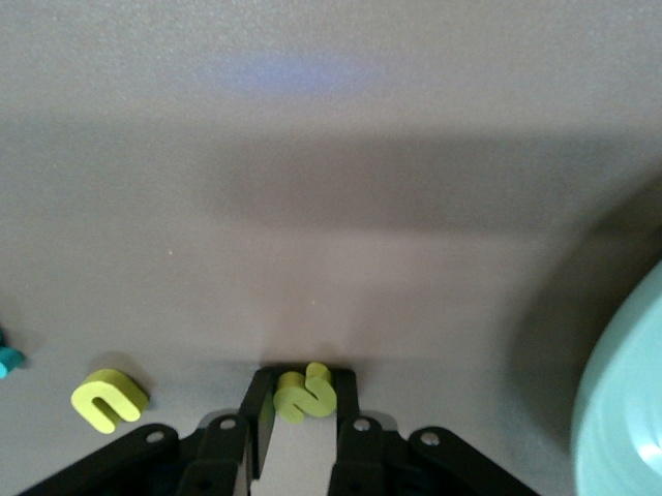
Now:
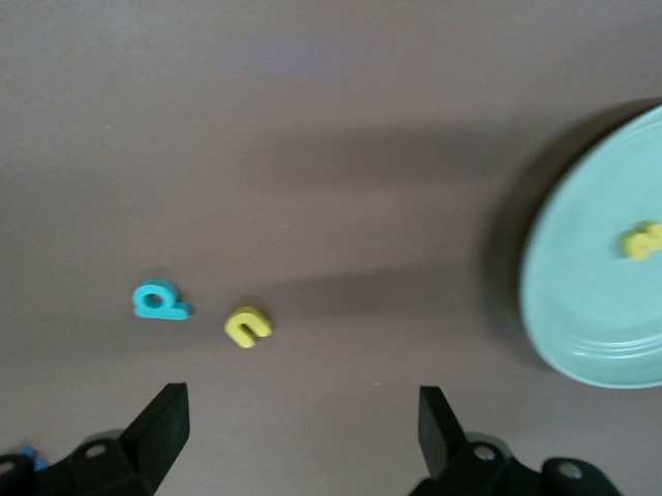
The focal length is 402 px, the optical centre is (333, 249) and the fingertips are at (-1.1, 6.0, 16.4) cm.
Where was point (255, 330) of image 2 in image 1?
[118, 409]
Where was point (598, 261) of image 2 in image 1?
out of view
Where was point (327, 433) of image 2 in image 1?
out of view
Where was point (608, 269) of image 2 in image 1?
out of view
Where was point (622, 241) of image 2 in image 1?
out of view
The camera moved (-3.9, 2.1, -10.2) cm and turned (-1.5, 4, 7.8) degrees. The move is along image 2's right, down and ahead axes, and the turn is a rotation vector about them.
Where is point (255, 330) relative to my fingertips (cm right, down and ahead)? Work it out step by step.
Same point in image 1: (118, 409)
Lens distortion: small
With the camera's turn undone = (118, 409) rotated by (1.5, -4, -7.8) degrees = (107, 433)
Disparity in x = 107 - 255 = -148 px
Pixels from centre = 107 - 333 = -226 px
Depth = (focal length * move right - pixels from centre * move ahead) / disparity = (402 * (-3.9) - (-226) * (-10.2)) / (-148) = (-1567.8 - 2305.2) / (-148) = -3873 / (-148) = 26.2 cm
Right of the camera = (x - centre x) * depth / focal length = (255 - 333) * 26.2 / 402 = -5.1 cm
Down from the camera = (y - centre y) * depth / focal length = (330 - 249) * 26.2 / 402 = 5.3 cm
From the fingertips = (right, down, depth) - fingertips = (-5.1, 5.3, 26.2) - (-1.1, 6.0, 16.4) = (-4.0, -0.7, 9.8) cm
Between the fingers? no
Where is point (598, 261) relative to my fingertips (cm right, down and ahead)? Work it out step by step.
Same point in image 1: out of view, so can't triangulate
Estimated depth ~ 26.1 cm
Right of the camera ~ 17.4 cm
Down from the camera ~ 0.8 cm
From the fingertips = (right, down, depth) - fingertips = (17.4, 0.8, 26.1) - (-1.1, 6.0, 16.4) = (18.5, -5.2, 9.7) cm
Between the fingers? no
